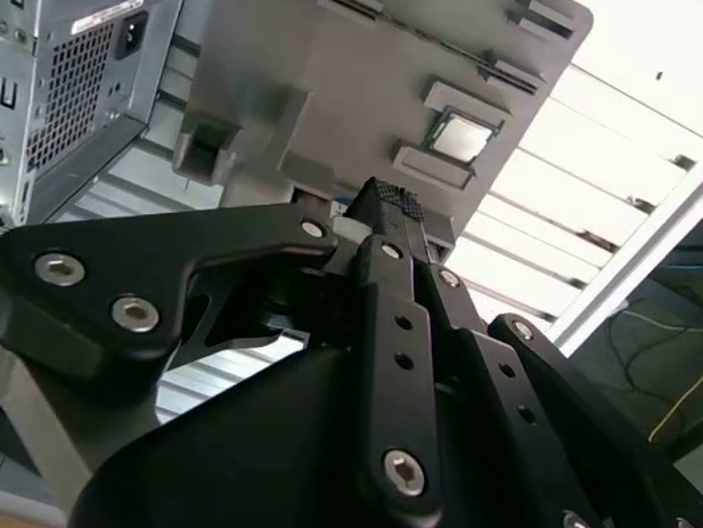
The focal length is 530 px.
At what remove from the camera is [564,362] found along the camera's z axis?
11.7 centimetres

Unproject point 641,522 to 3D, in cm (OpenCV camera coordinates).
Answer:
(4.7, 4.2, 8.7)

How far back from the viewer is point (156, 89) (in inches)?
13.60

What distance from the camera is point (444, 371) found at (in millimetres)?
108

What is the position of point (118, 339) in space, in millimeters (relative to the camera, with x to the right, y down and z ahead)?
(-30, 10, 69)

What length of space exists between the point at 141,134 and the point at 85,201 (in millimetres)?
90

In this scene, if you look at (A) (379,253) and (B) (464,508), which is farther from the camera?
(A) (379,253)

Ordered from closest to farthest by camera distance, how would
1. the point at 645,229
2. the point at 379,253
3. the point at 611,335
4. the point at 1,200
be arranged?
the point at 379,253
the point at 1,200
the point at 645,229
the point at 611,335

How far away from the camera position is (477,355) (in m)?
0.099

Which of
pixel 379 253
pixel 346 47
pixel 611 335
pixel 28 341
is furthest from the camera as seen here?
pixel 611 335

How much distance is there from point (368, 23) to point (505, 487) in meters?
0.279

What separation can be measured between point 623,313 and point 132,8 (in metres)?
1.526

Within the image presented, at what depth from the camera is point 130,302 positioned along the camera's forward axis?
0.248 ft

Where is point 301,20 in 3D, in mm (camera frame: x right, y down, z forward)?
(-31, -150, 318)

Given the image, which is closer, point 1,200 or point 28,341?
point 28,341

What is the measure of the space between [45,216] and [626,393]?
5.814 ft

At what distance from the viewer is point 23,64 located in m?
0.178

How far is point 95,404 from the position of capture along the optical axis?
0.236ft

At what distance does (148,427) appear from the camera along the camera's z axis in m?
0.073

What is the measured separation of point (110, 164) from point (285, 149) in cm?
12.3

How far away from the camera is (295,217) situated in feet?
0.387

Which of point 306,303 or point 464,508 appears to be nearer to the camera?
point 464,508

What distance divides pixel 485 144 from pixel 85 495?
1.093 feet
